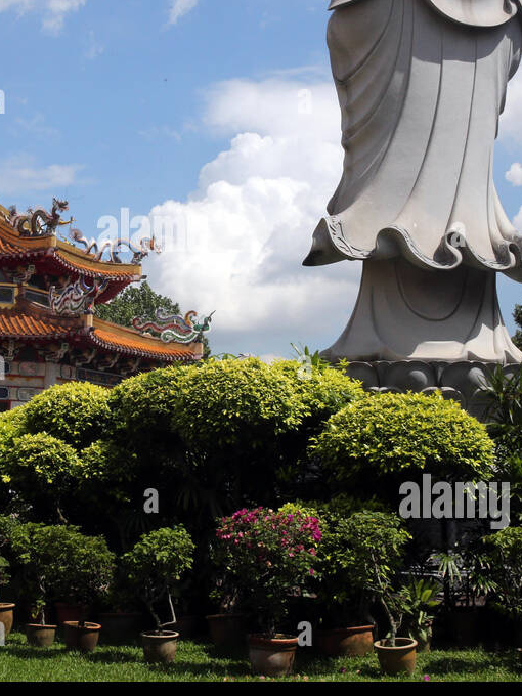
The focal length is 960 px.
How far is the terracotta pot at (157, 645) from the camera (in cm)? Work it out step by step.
Edge pixels: (140, 639), (178, 639)
True size: about 32.2 cm
Apparent size = 178 - 140 = 38 px
Depth = focal length * true size / apparent size = 960 * 32.2 / 38 = 813.5 cm
